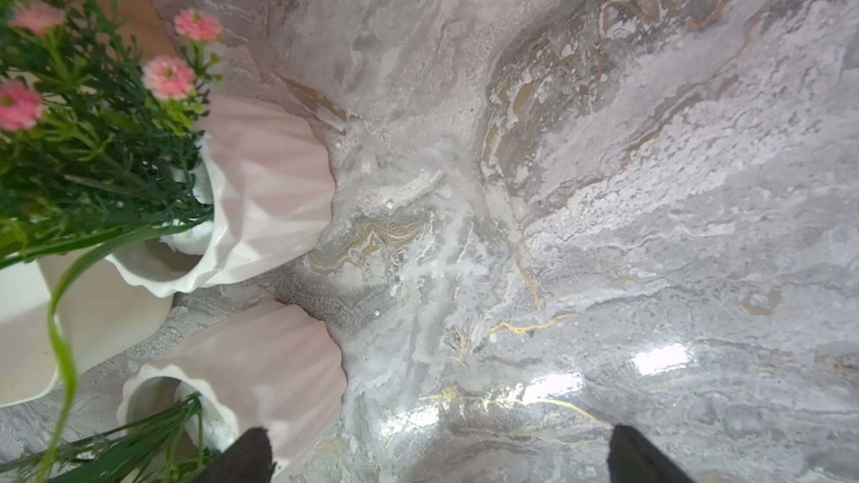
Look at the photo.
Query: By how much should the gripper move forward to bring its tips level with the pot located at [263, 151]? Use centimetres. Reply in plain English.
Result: The approach depth from the fingertips to the pot located at [263, 151] is about 10.5 cm.
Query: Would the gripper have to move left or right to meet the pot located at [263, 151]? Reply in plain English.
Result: To center on the pot located at [263, 151], the arm must translate left.
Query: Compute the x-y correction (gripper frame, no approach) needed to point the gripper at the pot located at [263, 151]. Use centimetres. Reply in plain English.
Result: To line the gripper up with the pot located at [263, 151] in its own frame, it should move 8.0 cm to the left and 4.5 cm up.
